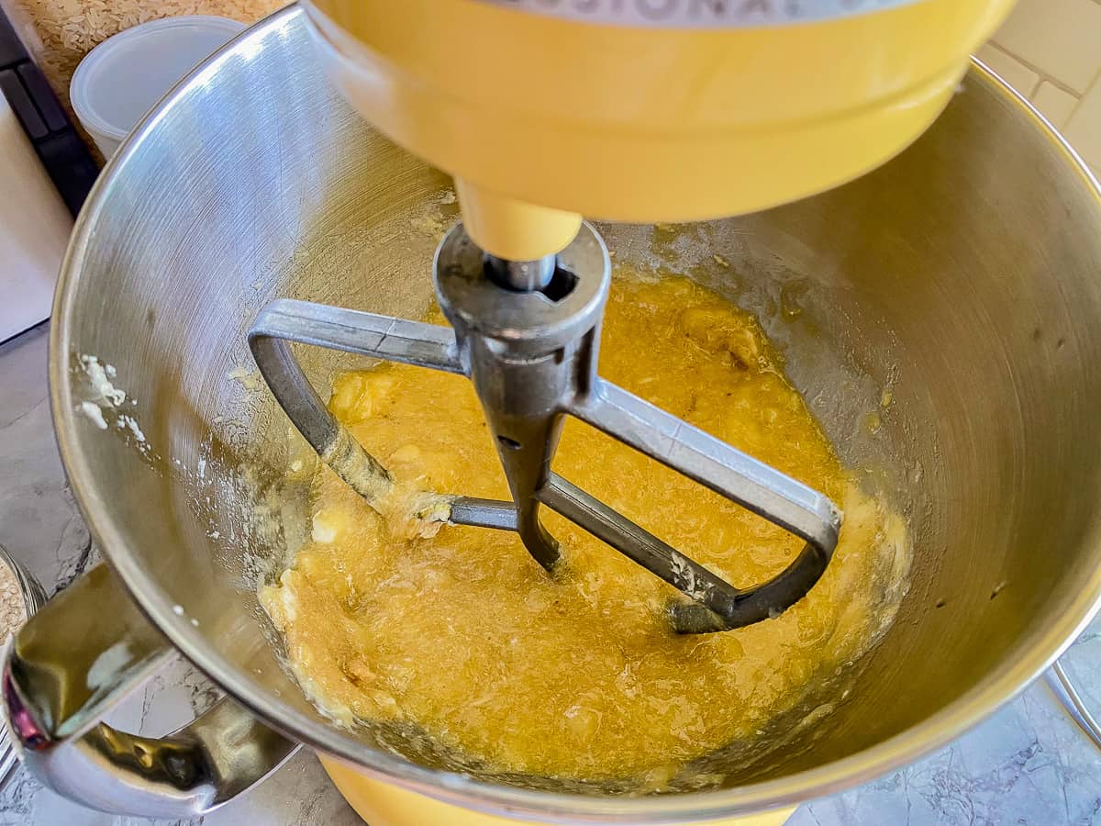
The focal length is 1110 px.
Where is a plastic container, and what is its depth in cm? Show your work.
Pixel: (139, 72)
Edges: (81, 117), (216, 16)
Size in the image = √((216 − 81)² + (117 − 16)²) = 169 px
True size ≈ 9.5 cm
Distance = focal length × true size ÷ size in the image = 1110 × 9.5 ÷ 169 = 62.4 cm
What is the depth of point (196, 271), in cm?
47.5
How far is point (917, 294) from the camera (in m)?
0.505
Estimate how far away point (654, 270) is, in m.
0.617
